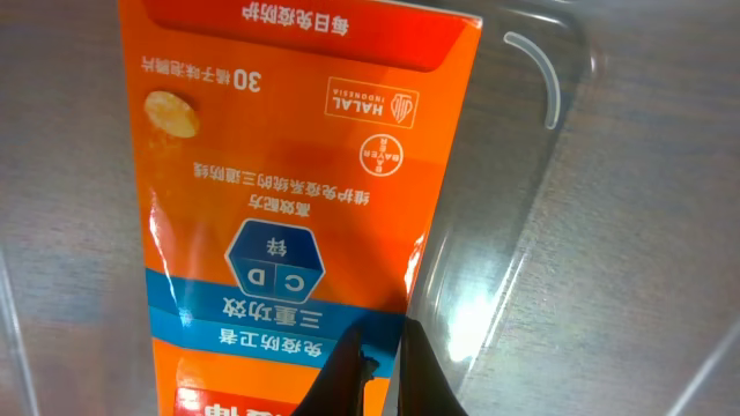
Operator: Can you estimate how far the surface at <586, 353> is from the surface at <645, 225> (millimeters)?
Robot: The distance from the surface at <645, 225> to the surface at <586, 353> is 58 millimeters.
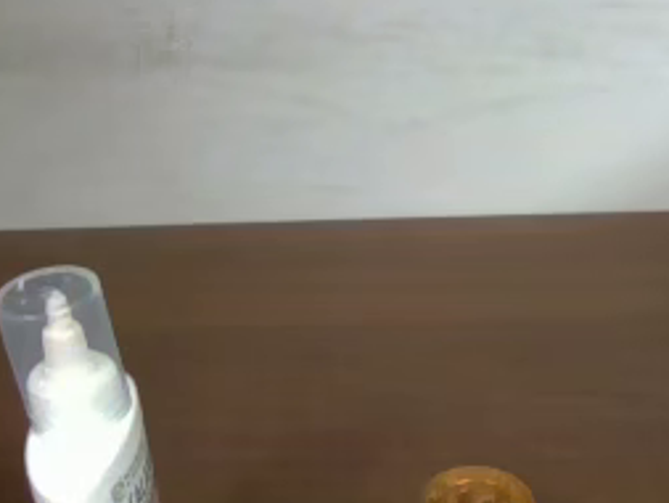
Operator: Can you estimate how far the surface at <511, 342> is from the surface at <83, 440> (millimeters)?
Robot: The distance from the surface at <83, 440> to the surface at <511, 342> is 283 millimeters.
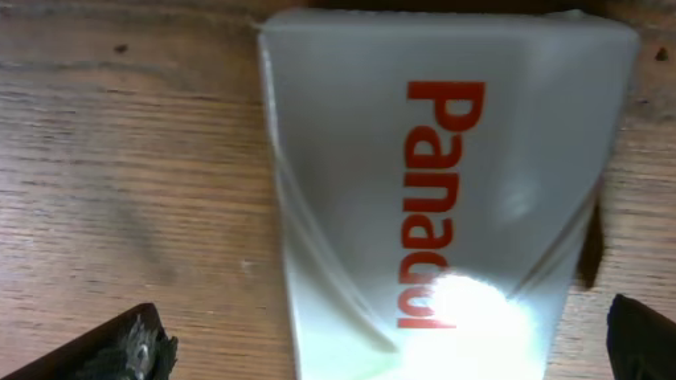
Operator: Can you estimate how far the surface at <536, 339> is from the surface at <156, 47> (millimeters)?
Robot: The distance from the surface at <156, 47> to the surface at <536, 339> is 95 millimeters.
